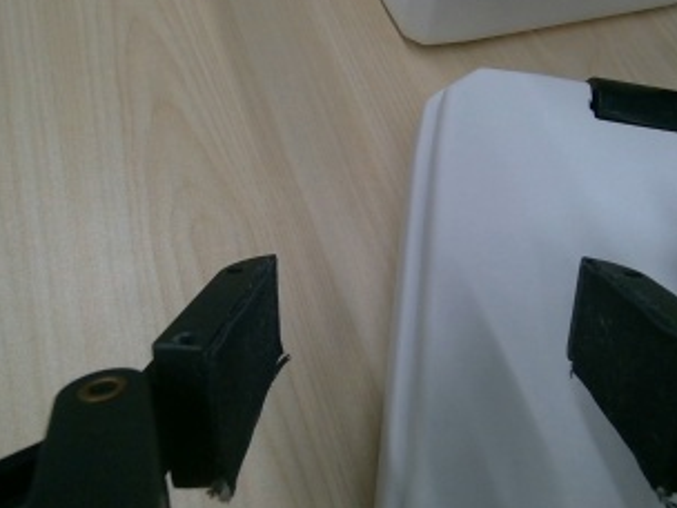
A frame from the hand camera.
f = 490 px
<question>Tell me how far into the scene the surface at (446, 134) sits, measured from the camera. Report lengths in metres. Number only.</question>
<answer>0.151</answer>
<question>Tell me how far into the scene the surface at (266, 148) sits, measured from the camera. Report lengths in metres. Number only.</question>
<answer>0.178</answer>
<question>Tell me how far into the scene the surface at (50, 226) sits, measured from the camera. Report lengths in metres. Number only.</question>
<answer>0.164</answer>
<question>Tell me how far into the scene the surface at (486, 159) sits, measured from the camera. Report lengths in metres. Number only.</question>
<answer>0.147</answer>
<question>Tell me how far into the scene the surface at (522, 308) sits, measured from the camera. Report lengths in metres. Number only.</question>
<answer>0.128</answer>
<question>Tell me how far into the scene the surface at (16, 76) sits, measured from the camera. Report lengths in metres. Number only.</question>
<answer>0.186</answer>
